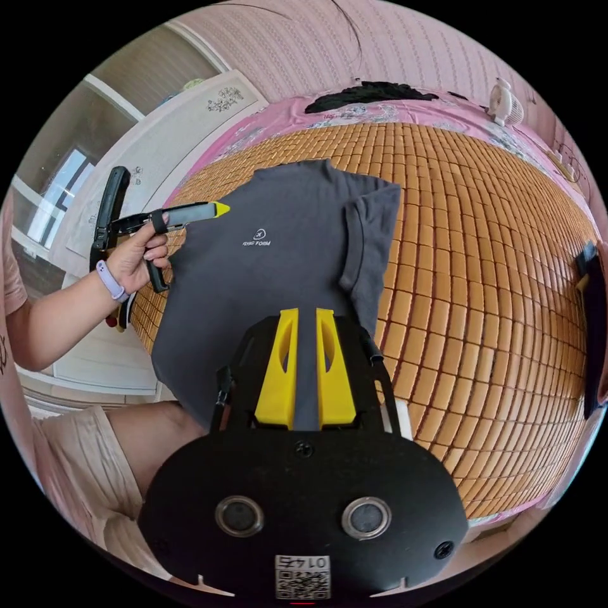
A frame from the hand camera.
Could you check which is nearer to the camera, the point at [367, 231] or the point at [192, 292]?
point at [367, 231]
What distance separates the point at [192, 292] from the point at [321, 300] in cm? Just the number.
29.3
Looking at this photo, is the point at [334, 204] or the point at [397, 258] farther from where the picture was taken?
point at [334, 204]
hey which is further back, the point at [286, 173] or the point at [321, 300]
point at [286, 173]
